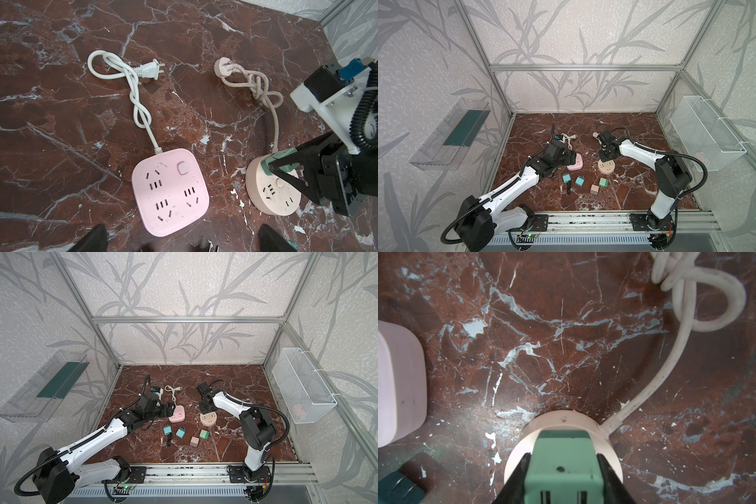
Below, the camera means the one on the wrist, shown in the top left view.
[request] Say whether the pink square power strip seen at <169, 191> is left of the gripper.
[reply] yes
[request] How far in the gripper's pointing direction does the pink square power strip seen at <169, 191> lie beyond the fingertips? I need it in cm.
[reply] ~10.8 centimeters
